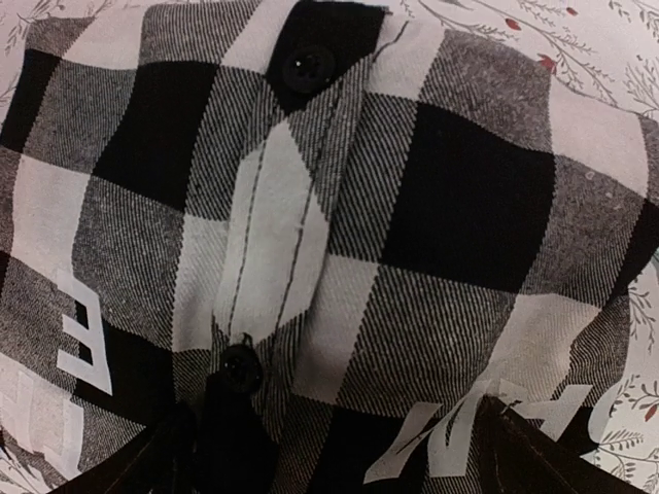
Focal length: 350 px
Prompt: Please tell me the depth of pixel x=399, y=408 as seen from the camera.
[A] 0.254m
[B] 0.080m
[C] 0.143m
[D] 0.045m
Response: B

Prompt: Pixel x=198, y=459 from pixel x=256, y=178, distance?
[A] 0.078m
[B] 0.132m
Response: A

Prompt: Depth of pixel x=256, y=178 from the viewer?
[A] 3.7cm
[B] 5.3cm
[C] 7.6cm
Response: C

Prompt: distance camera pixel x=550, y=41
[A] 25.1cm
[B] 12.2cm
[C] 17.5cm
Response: B

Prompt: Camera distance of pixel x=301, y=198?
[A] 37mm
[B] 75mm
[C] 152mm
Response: B

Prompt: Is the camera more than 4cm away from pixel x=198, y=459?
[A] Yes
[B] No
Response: A

